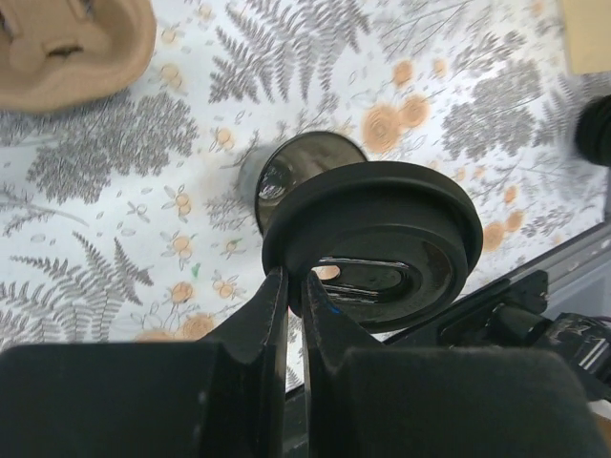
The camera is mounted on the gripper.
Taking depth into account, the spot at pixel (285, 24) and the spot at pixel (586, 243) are 55.3 cm apart.
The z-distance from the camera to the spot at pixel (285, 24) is 29.9 cm.
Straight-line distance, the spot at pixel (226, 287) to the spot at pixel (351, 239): 22.8 cm.
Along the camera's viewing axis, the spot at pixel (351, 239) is 13.2 cm out.
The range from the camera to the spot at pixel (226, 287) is 33.8 cm.
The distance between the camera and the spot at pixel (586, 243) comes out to 56.3 cm.
